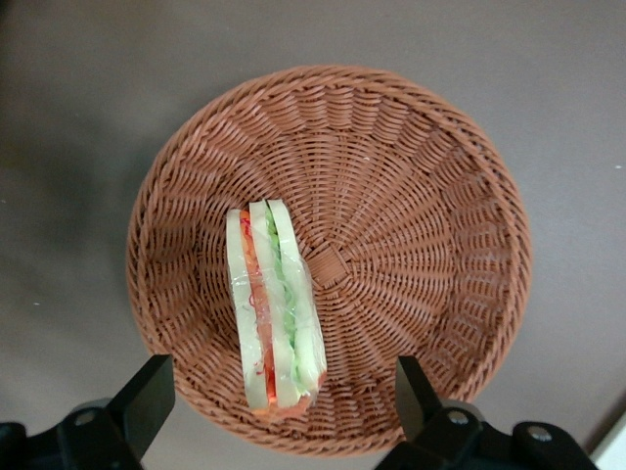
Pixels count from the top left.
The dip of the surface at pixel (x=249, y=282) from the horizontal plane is 42°.
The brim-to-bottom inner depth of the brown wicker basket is 4.2cm.
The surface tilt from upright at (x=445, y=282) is 88°.
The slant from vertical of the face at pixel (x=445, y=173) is 29°.
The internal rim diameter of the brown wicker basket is 27.5cm.
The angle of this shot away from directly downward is 9°.
